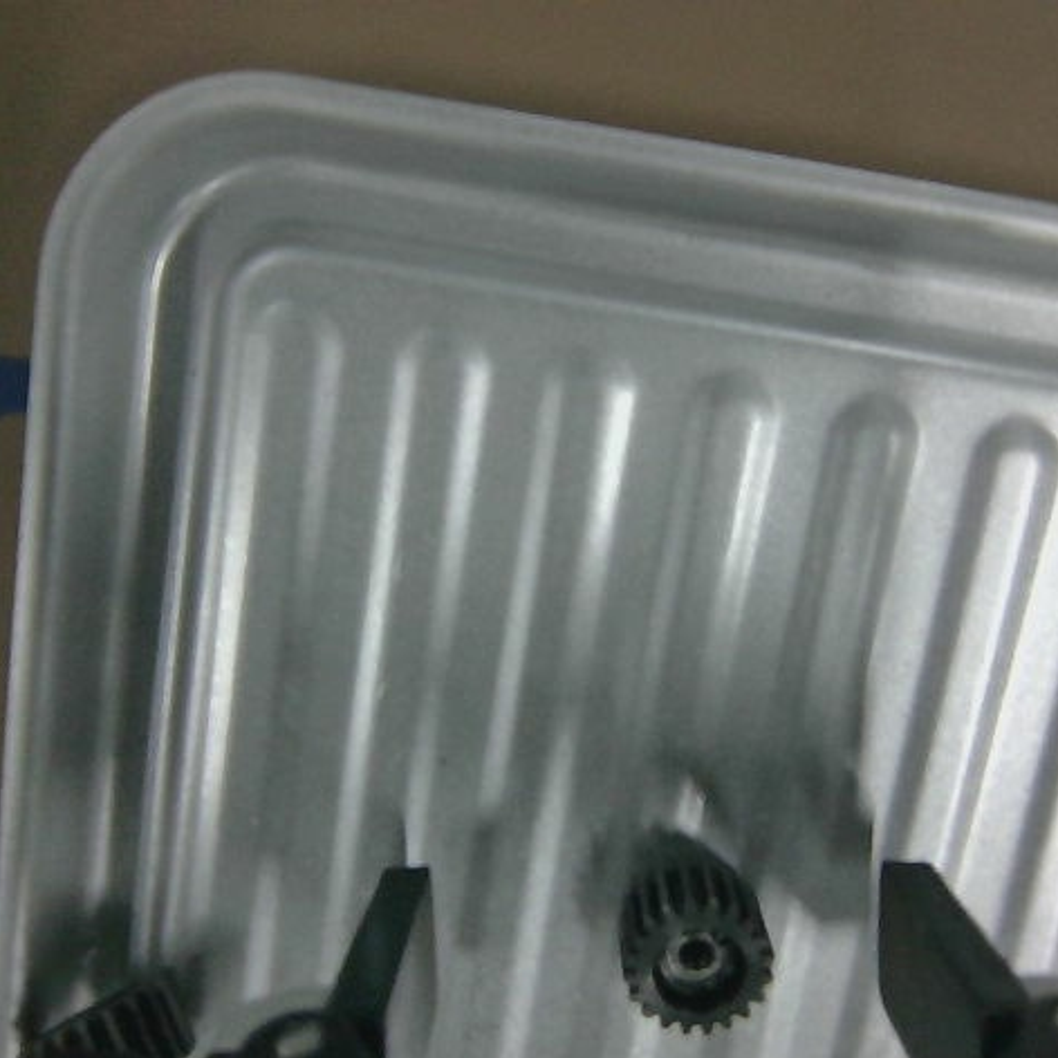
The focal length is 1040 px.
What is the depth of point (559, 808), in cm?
15.6
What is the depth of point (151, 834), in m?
0.155
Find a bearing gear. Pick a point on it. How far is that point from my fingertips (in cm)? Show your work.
Where the fingertips would meet: at (652, 913), depth ≈ 16.0 cm
Bearing gear: at (698, 953), depth ≈ 15.1 cm
Ahead = object depth − fingertip depth = 15.1 − 16.0 = -0.9 cm
Right of the fingertips ≈ 0.6 cm
Down from the fingertips ≈ 0.3 cm
Total distance = √(ahead² + right² + down²) = √((-0.9)² + 0.6² + 0.3²) = 1.1 cm
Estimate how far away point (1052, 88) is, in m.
0.140
